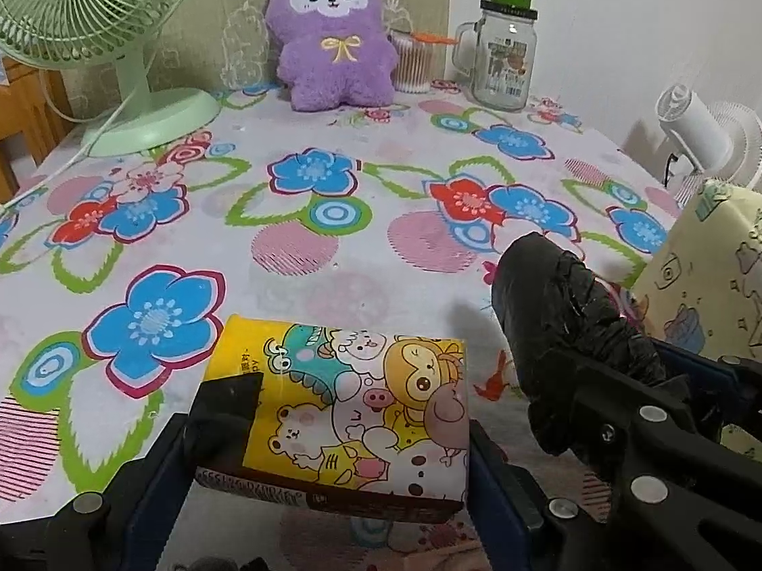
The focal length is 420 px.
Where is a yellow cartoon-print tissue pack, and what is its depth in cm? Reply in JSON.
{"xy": [353, 423], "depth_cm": 10.4}
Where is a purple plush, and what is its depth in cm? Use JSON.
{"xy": [338, 57], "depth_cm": 39.0}
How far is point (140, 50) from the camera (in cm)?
35.9
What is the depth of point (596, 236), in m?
0.262
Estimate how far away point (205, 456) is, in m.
0.101
